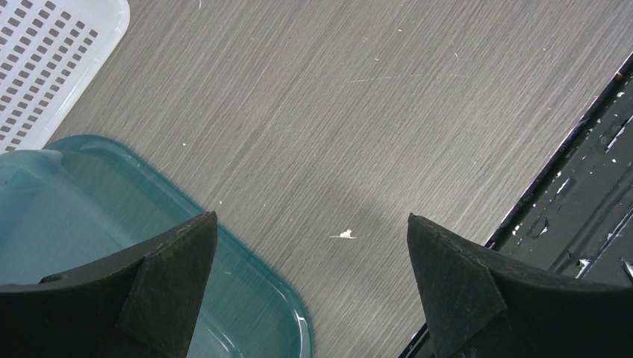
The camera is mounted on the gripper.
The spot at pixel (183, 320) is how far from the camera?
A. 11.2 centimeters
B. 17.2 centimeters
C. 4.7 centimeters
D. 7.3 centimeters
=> A. 11.2 centimeters
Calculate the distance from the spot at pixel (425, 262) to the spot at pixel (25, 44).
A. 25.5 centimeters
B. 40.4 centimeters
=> B. 40.4 centimeters
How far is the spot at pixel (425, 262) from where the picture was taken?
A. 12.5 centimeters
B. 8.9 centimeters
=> A. 12.5 centimeters
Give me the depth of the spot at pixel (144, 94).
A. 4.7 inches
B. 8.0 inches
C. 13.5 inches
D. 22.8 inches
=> C. 13.5 inches
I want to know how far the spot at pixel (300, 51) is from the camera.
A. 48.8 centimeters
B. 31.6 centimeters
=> B. 31.6 centimeters
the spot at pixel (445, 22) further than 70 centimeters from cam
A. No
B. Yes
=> A. No
